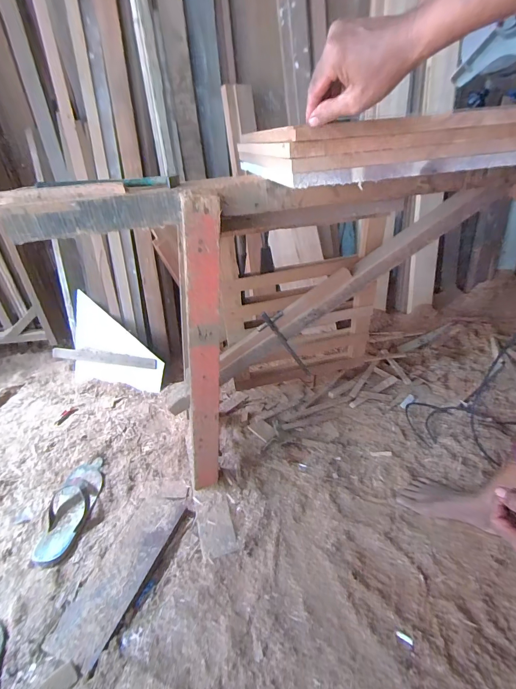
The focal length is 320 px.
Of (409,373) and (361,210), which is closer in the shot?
(361,210)

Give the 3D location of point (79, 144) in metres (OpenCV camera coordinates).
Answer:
(-0.619, -0.694, 1.122)

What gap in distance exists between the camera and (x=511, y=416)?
999 mm

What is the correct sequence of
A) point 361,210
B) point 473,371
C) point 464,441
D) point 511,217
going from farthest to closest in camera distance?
point 511,217 → point 473,371 → point 464,441 → point 361,210

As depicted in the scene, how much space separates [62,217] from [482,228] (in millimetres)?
1757

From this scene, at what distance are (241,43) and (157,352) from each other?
1164 mm

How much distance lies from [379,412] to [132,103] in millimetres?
1313

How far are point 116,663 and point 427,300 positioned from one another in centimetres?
162.1

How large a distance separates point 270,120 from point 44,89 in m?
0.789

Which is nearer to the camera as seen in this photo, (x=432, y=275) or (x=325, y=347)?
(x=325, y=347)

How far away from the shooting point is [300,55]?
1.217 meters

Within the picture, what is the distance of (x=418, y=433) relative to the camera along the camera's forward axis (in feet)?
3.244

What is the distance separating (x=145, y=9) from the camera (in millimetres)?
1010

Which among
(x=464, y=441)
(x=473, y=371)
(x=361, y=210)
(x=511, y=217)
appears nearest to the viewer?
(x=361, y=210)

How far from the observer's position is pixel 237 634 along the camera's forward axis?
24.37 inches

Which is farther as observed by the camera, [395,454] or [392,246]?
[395,454]

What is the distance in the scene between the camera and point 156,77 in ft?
3.549

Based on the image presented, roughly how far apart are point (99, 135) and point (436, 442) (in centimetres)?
149.2

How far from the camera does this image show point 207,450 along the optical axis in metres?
0.831

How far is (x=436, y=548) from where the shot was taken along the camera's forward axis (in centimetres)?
72.7

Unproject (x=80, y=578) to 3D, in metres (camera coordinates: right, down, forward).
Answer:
(-0.388, 0.512, 0.707)

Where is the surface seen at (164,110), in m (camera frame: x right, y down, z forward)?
(-0.326, -0.813, 1.122)

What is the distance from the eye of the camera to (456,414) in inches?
40.39
